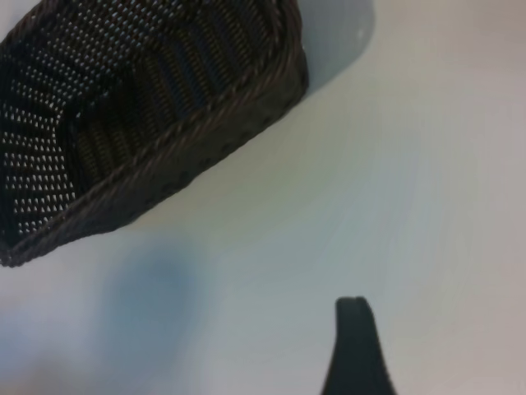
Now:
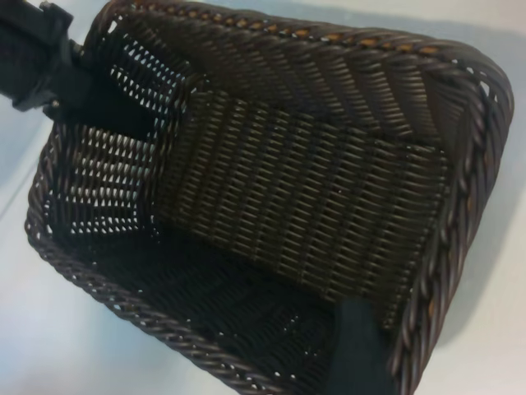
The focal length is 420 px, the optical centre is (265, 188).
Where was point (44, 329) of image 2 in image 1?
[56, 316]
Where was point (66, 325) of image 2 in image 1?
[78, 312]
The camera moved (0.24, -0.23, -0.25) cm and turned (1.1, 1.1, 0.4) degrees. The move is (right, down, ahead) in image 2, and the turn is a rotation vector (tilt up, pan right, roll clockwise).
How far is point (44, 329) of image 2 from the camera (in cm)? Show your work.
In image 1: (56, 316)
Lens distortion: small
With the camera's turn undone = (56, 316) rotated by (-1.1, -1.1, -0.4) degrees = (45, 328)
Parallax in x = 45 - 44 = 1 px, too small to triangulate
Depth by eye ≈ 41.9 cm
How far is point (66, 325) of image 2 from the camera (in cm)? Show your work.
In image 1: (78, 312)
Lens distortion: small
With the camera's turn undone = (78, 312) rotated by (-1.1, -1.1, -0.4) degrees = (68, 323)
Parallax in x = 68 - 66 = 2 px, too small to triangulate
Depth by eye ≈ 40.9 cm
